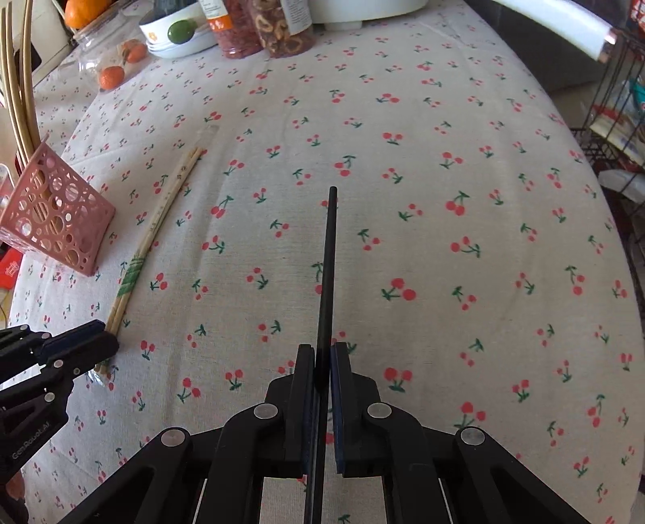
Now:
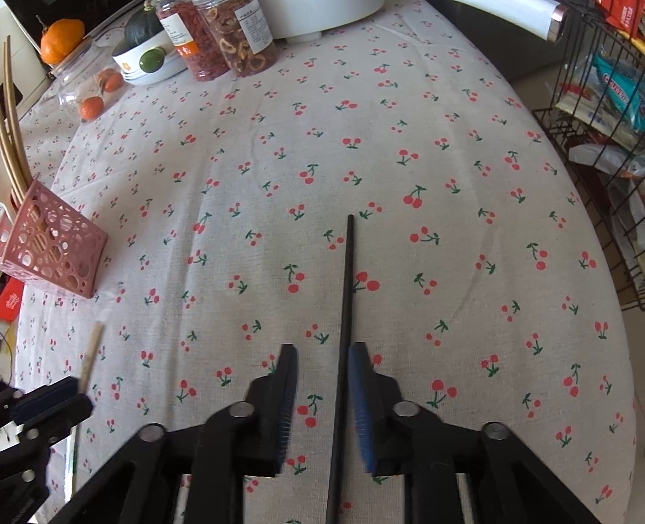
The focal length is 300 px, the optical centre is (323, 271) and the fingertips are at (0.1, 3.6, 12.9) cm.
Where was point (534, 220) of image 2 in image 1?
[574, 243]
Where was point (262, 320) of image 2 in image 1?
[282, 321]
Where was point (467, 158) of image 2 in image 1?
[511, 170]
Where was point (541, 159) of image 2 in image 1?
[581, 180]
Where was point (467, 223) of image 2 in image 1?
[509, 238]
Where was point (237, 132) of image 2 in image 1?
[267, 113]
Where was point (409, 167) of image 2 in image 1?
[452, 171]
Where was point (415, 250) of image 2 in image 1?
[456, 261]
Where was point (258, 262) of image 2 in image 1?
[282, 255]
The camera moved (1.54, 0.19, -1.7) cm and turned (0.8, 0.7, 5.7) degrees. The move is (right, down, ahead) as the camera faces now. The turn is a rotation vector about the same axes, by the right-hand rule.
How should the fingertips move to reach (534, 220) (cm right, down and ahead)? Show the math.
In image 1: (574, 243)
Lens distortion: too large to triangulate
Depth by eye ≈ 15.7 cm
Right of the camera ≈ 13.7 cm
Down from the camera ≈ -3.3 cm
Offset = (right, down, depth) - fingertips = (13.7, -3.3, 15.7) - (0.1, 3.6, 12.9) = (13.6, -6.9, 2.8) cm
Between the fingers? no
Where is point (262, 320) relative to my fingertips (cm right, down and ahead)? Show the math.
In image 1: (282, 321)
Lens distortion: small
Corrected for the turn = (282, 321) rotated by (-0.8, -0.7, -5.7) degrees = (284, 329)
Shift in x = 284 - 262 = 22 px
Pixels from centre = 284 - 323 = -39 px
Depth = (focal length × move right - pixels from centre × move ahead) / shift = (300 × 1.54 - (-39) × (-1.7)) / 22 = (462 - 66.3) / 22 = 395.7 / 22 = 18.0 cm
Right of the camera ≈ -3.8 cm
Down from the camera ≈ 3.0 cm
Offset = (right, down, depth) - fingertips = (-3.8, 3.0, 18.0) - (0.1, 3.6, 12.9) = (-3.9, -0.6, 5.1) cm
Between the fingers? no
